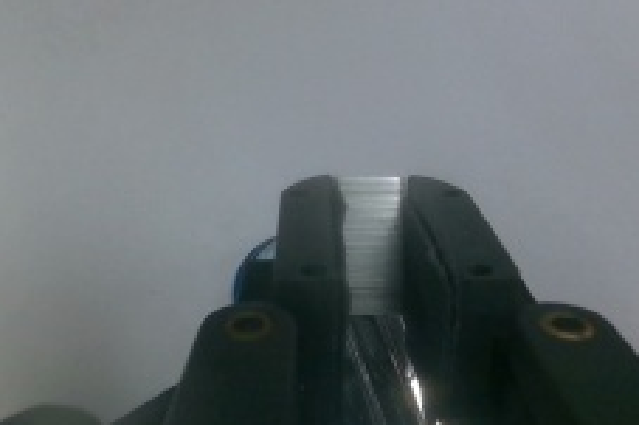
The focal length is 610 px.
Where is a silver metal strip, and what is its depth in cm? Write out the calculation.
Location: (367, 257)
Edge pixels: (370, 178), (370, 313)
Size in pixels = 313 − 178 = 135 px
Real size ≈ 2.4 cm
Depth = focal length × real size / size in pixels = 610 × 2.4 / 135 = 10.8 cm
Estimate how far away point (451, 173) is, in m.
0.17
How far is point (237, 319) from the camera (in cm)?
7.2
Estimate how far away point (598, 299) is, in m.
0.16
